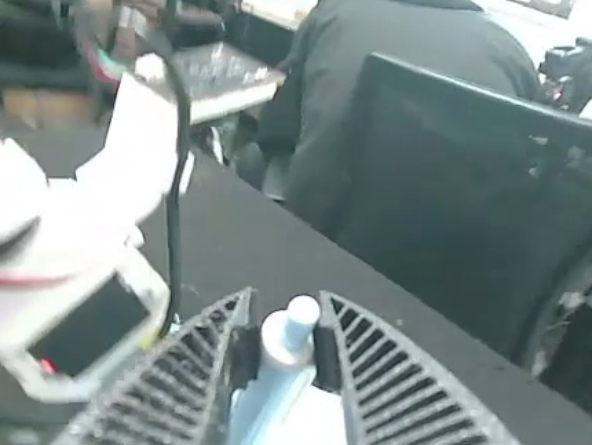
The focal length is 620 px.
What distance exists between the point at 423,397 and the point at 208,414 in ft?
0.109

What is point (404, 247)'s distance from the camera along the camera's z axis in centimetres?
81.0

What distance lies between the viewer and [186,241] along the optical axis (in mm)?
580

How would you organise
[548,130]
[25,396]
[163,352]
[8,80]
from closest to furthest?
[163,352] < [25,396] < [548,130] < [8,80]

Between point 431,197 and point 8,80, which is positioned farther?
point 8,80

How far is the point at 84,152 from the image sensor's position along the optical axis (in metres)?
0.704

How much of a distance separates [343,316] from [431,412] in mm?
32

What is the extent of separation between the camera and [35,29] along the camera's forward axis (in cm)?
208.5

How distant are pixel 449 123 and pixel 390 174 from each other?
0.100 metres

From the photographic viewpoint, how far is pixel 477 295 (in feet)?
2.581

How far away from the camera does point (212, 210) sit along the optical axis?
0.648 m

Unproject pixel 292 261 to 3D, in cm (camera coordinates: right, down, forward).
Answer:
(-0.3, 3.6, 59.1)

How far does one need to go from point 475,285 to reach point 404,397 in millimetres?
719

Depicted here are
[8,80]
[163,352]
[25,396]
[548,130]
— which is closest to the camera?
[163,352]

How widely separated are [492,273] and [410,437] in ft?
2.357

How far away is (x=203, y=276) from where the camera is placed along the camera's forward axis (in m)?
0.535

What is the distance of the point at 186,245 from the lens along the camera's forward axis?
0.573 metres

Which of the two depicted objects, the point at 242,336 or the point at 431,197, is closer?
the point at 242,336

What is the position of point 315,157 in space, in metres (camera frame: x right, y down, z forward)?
(0.027, -0.089, 0.853)

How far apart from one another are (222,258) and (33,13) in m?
1.825

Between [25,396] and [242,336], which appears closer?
[242,336]

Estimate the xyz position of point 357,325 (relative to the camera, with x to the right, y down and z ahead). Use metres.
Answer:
(0.012, 0.019, 0.118)

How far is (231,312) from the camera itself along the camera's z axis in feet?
0.408
